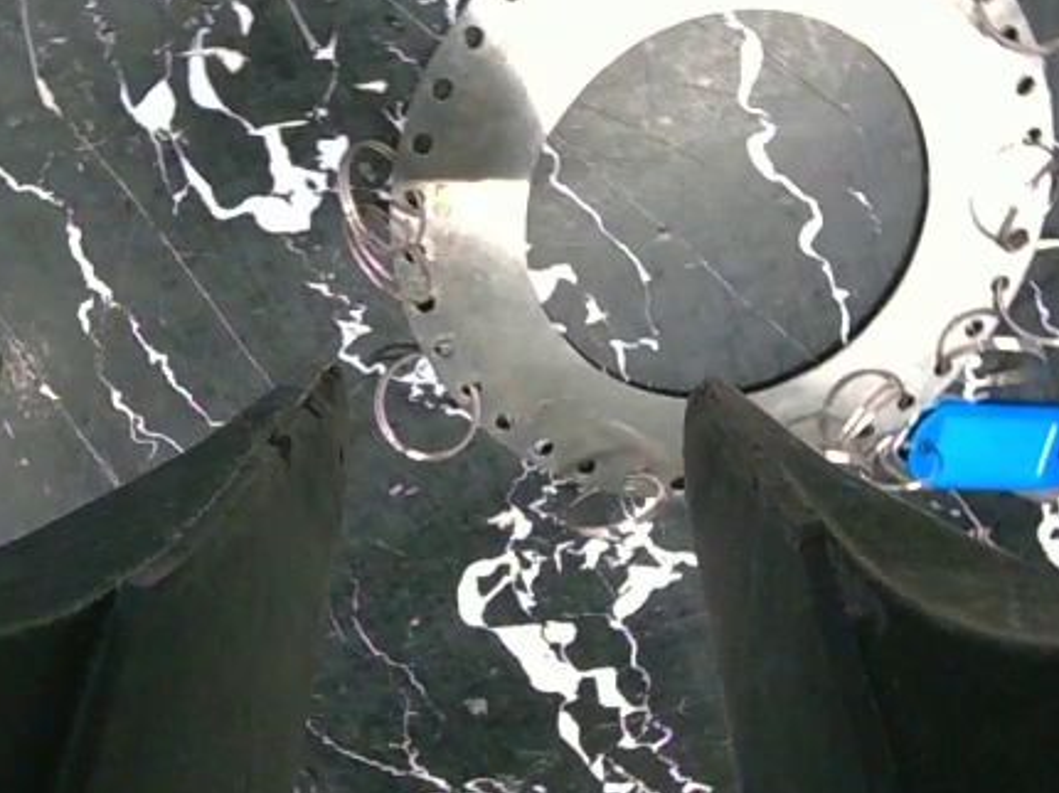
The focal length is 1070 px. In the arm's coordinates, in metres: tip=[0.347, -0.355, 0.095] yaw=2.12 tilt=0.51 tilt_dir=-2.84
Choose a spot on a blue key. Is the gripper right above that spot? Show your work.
Blue key: at (986, 444)
Spot straight below the gripper: (466, 224)
Offset right in the picture ~ 0.122 m
Offset up in the picture ~ -0.059 m
Picture right, in the arm's axes = (cos(yaw), sin(yaw)) = (cos(2.12), sin(2.12)) = (-0.522, 0.853)
Picture up, in the arm's axes = (-sin(yaw), cos(yaw)) = (-0.853, -0.522)
Move = offset right * picture right + offset up * picture up = 0.122 * (-0.522, 0.853) + (-0.059) * (-0.853, -0.522) = (-0.013, 0.135) m
New position = tip + move = (0.347, -0.355) + (-0.013, 0.135) = (0.334, -0.220) m
Length of the move = sqrt((-0.013)**2 + 0.135**2) = 0.136 m
Lined up (within 0.02 m)? 0.136 >= 0.02, so no
